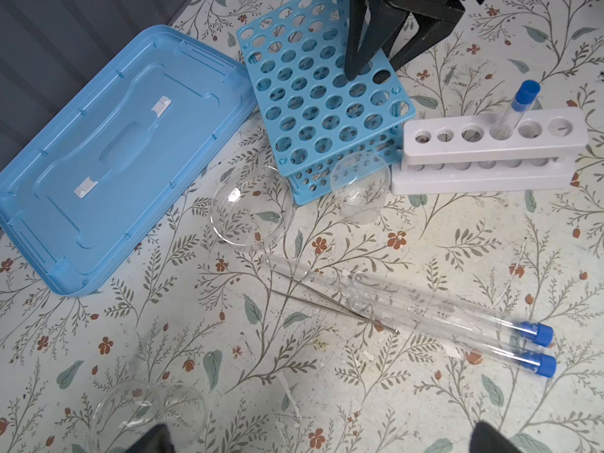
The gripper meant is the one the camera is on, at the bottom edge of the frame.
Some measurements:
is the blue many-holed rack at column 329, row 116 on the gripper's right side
yes

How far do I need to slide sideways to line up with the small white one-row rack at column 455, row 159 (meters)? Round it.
right: 0.12 m

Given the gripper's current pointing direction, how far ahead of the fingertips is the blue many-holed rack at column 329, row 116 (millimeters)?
244 mm

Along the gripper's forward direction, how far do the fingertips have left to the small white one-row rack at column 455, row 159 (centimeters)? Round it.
21 cm

